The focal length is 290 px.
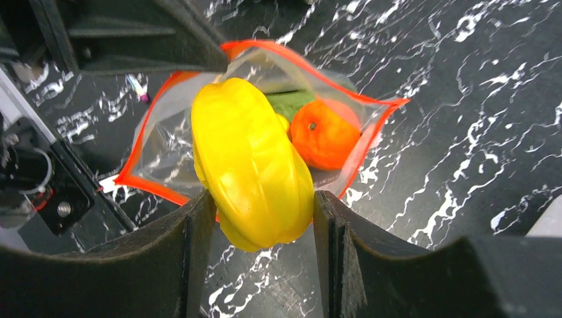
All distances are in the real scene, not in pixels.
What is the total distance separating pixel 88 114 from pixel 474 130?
55.3 centimetres

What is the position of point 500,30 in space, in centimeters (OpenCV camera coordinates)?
(30.1, -18.0, 39.0)

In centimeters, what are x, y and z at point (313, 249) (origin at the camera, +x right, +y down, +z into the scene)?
(4.1, 11.1, 36.3)

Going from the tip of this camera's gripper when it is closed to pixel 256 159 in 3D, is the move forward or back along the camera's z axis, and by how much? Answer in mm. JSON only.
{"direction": "back", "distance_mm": 26}

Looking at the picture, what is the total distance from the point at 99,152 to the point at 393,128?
42.5 centimetres

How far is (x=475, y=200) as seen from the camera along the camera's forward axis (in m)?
0.351

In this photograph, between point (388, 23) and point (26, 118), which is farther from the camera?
point (26, 118)

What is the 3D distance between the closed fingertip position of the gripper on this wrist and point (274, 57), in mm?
83

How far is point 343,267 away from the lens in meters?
0.080

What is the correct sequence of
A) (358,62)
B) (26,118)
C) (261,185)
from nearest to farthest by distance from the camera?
1. (261,185)
2. (358,62)
3. (26,118)

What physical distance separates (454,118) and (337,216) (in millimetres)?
350

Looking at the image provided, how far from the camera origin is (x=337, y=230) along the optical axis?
0.089m

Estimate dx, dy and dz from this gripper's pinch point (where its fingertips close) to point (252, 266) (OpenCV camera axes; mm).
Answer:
(-28, 117, 218)

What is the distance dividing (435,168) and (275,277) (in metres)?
0.246

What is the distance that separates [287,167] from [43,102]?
517 mm

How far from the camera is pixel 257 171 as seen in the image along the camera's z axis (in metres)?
0.122

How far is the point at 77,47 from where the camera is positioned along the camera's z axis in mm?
140

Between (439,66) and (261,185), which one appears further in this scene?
(439,66)

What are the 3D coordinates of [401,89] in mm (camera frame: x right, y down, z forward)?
(164, -99, 390)

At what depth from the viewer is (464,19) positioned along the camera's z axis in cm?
39.9

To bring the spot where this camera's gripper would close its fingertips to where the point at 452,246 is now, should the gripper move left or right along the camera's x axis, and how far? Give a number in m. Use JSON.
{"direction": "right", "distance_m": 0.031}

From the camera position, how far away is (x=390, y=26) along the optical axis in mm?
410

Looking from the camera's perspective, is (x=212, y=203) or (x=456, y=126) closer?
(x=212, y=203)

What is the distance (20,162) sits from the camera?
0.368 m

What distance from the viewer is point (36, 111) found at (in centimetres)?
45.5

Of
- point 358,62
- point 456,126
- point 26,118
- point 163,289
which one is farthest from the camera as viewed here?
point 26,118

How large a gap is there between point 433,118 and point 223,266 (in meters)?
0.338
